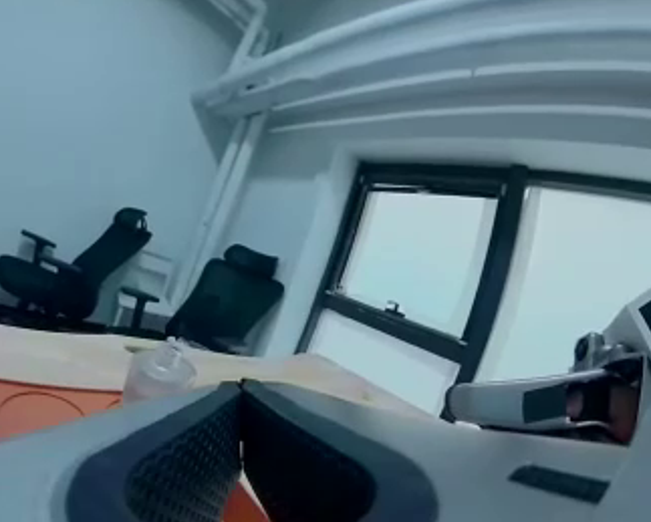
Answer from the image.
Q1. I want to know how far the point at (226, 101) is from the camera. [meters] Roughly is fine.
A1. 1.93

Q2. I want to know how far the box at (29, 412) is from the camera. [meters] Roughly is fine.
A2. 0.17

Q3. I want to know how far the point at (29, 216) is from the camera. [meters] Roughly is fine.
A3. 1.23

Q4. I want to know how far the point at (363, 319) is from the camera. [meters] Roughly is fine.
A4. 1.73

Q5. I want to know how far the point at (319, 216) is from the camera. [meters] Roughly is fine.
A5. 1.74

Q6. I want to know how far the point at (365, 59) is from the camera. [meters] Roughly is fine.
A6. 1.30

